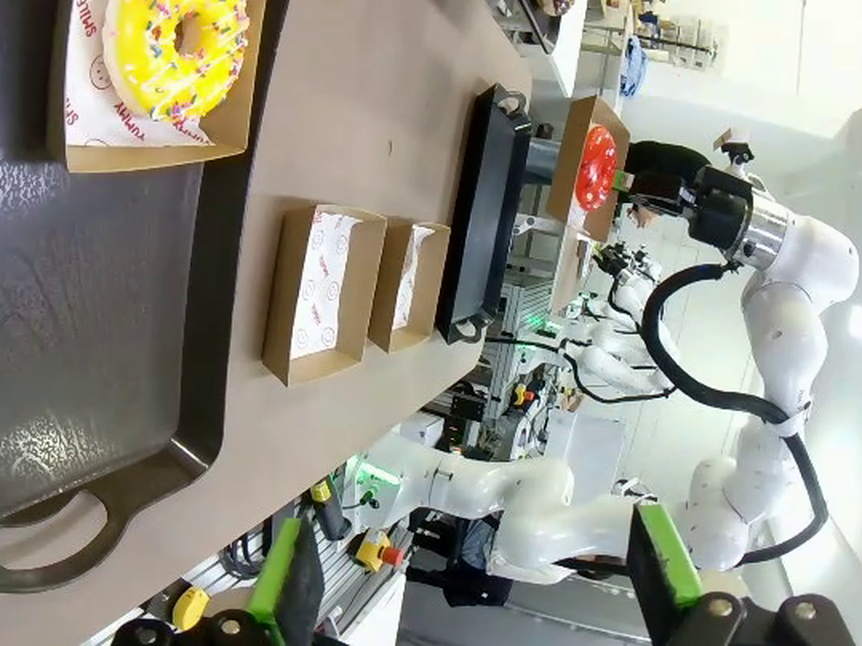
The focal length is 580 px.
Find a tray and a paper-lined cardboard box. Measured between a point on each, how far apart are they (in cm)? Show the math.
Tray: pixel (99, 277), depth ≈ 26.4 cm
Paper-lined cardboard box: pixel (427, 250), depth ≈ 72.7 cm
Difference in the image plane ≈ 16.1 cm
Depth difference = 72.7 − 26.4 = 46.3 cm
Distance = √(difference in the image plane² + depth difference²) = √(16.1² + 46.3²) = 49.0 cm
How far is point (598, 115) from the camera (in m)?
0.557
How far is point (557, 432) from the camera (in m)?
2.700
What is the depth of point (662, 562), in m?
0.109
